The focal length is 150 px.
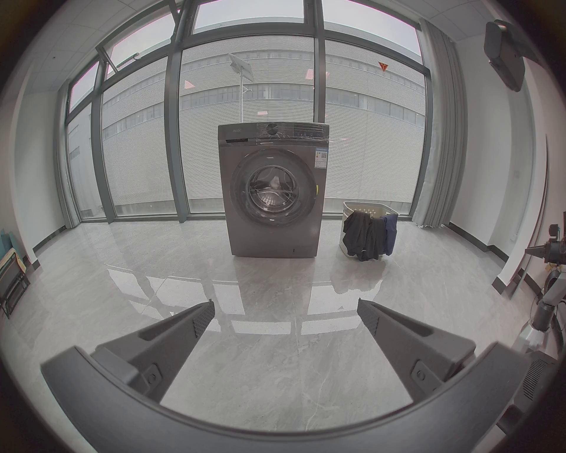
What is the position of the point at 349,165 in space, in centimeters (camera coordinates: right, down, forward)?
(72.8, -66.9, 152.2)

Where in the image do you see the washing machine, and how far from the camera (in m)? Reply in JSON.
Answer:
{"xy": [272, 189], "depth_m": 0.844}

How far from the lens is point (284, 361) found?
46.4cm

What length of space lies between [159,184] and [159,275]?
1.249 m

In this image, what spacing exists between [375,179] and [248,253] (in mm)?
1614

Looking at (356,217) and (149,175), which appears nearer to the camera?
(356,217)

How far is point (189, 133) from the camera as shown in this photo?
1310 mm

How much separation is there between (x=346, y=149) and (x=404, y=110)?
0.959 meters

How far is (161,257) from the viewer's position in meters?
0.986

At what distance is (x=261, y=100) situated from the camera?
3.937 feet

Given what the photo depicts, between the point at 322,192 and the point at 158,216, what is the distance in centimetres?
197.9

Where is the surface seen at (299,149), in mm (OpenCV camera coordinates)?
(89, -396, 742)

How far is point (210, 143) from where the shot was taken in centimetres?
137.2

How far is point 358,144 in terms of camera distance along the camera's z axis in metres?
1.425

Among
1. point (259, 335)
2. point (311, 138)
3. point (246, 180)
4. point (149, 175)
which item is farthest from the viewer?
point (149, 175)

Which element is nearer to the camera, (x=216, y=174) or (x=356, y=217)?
(x=356, y=217)

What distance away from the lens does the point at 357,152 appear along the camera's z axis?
1.466 m

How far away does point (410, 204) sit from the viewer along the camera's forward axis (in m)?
1.737
